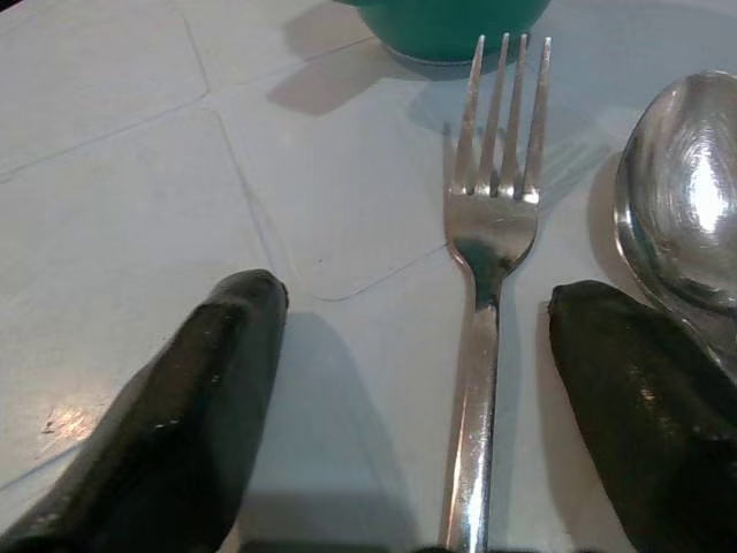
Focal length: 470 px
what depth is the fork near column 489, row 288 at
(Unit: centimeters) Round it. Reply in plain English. The fork near column 489, row 288 is at a depth of 10cm.
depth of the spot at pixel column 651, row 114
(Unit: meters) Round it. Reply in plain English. From the viewpoint of this photo, the spot at pixel column 651, row 114 is 0.12m away.
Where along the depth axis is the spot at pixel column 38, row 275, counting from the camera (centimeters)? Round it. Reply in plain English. From the lens, the spot at pixel column 38, row 275 is about 12cm away.
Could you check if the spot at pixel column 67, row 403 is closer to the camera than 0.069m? nope
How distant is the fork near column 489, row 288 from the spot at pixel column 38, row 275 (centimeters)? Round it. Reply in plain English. As the crow flies, the spot at pixel column 38, row 275 to the fork near column 489, row 288 is 11cm.
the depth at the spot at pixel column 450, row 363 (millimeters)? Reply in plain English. The spot at pixel column 450, row 363 appears at a camera distance of 95mm.
